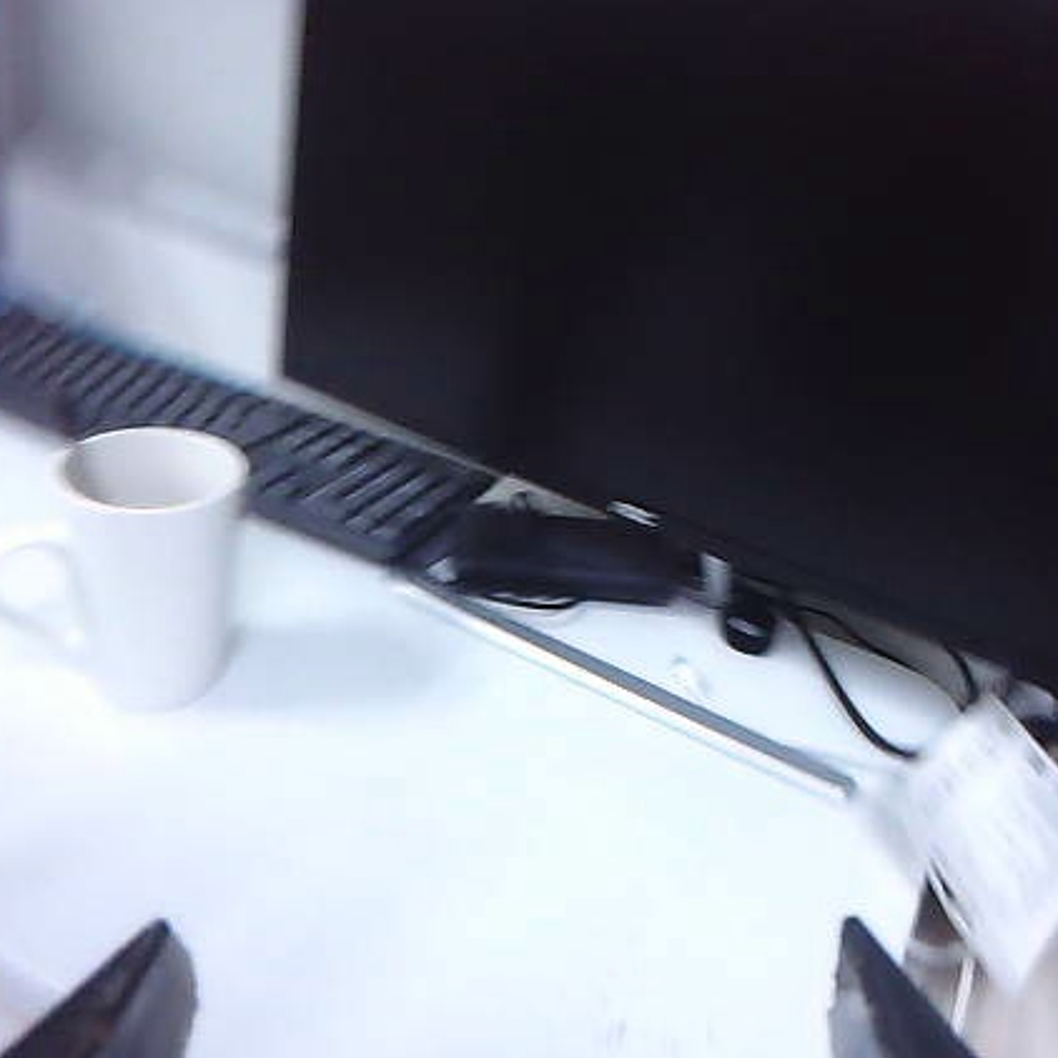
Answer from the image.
The cup sits toward which compass direction, east or west, if this photo was taken with the camera level and looking south?
east
If an object sitting exactly at the photo's centre swapped places with the black keyboard located at column 369, row 495, which way would the black keyboard located at column 369, row 495 move, left or right?
right
With image rows numbered from the top starting at zero, is the row number of the paper tag located at column 1016, row 846 smaller than that of the cup?
no
If the cup were pushed toward the left edge of the photo, would it get horizontally farther from the paper tag located at column 1016, row 846?
yes
